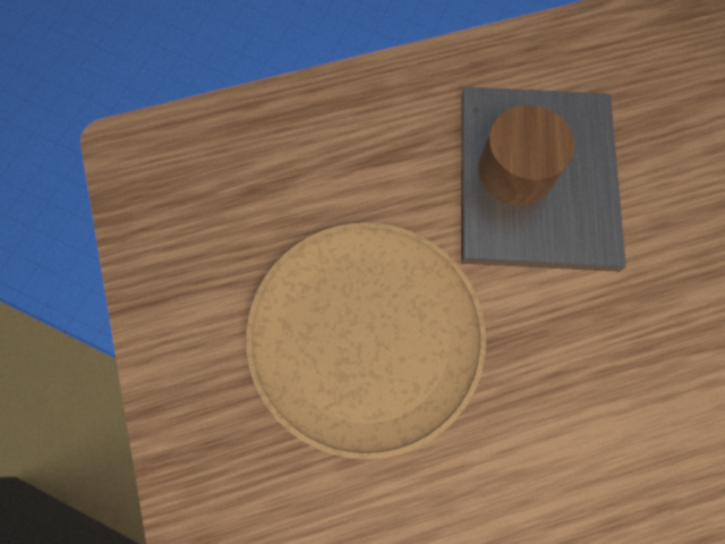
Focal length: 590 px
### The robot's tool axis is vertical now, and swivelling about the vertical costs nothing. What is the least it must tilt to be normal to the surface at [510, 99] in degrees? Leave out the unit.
0

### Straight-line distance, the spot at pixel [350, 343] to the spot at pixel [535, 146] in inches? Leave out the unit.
6

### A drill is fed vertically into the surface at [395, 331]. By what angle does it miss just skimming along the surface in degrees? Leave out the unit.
90

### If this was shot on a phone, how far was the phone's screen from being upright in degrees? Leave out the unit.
72

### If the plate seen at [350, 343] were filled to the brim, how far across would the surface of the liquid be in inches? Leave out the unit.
5

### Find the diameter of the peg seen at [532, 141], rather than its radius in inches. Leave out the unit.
2

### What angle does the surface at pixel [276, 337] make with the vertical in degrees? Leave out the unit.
70

